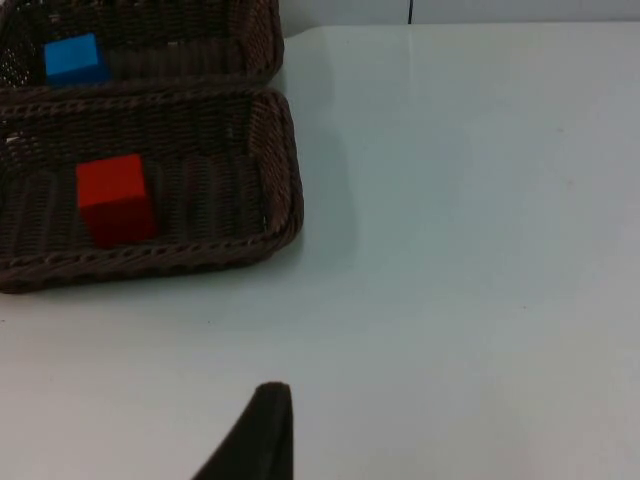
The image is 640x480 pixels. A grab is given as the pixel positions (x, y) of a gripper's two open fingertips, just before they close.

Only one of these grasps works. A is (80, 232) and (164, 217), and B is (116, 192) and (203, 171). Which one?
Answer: A

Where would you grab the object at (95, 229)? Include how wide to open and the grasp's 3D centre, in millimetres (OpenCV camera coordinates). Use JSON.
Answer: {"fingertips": [[75, 214], [166, 196]], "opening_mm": 73, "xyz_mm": [-162, -43, 504]}

